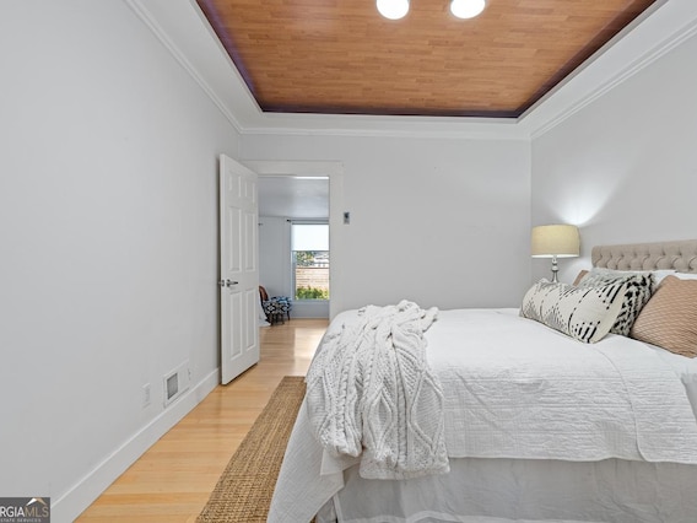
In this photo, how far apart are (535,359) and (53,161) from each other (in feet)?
6.78

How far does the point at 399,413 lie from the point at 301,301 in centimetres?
654

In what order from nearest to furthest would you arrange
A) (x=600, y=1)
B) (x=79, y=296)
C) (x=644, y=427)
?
(x=644, y=427) < (x=79, y=296) < (x=600, y=1)

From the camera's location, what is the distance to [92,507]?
163 cm

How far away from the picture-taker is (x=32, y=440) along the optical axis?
1.36 metres

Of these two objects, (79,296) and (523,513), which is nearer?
(523,513)

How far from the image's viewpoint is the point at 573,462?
1.31 m

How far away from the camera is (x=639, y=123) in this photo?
237 cm

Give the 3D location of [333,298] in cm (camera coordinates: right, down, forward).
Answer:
(-16, 40, 378)

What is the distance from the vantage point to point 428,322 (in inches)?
79.4

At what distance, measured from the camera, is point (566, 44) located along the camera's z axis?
244 centimetres

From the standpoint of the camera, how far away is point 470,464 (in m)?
1.34

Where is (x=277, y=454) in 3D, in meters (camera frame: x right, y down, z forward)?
(-0.39, 1.07, 1.99)

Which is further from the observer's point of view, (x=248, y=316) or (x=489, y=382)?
(x=248, y=316)

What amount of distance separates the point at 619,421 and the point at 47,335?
219cm

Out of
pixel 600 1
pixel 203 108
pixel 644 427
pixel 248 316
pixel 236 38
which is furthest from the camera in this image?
pixel 248 316

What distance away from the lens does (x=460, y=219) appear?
12.5 ft

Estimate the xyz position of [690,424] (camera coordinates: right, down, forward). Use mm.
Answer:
(1243, 592, 1232)

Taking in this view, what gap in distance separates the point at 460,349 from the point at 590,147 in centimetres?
243

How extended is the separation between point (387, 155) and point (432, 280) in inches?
56.5

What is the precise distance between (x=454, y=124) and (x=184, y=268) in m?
2.90

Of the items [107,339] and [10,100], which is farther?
[107,339]

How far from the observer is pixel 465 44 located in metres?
2.45
